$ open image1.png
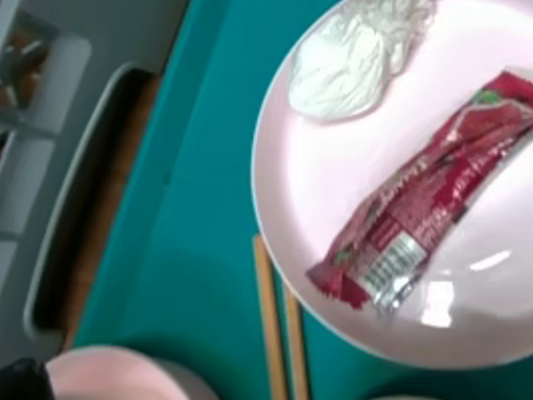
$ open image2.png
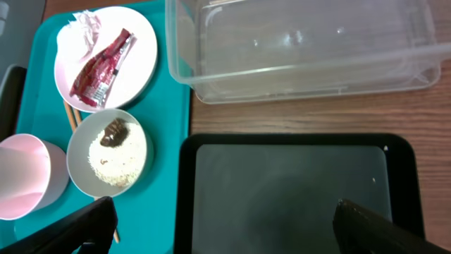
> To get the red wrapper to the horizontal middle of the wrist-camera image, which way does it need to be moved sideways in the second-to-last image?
left
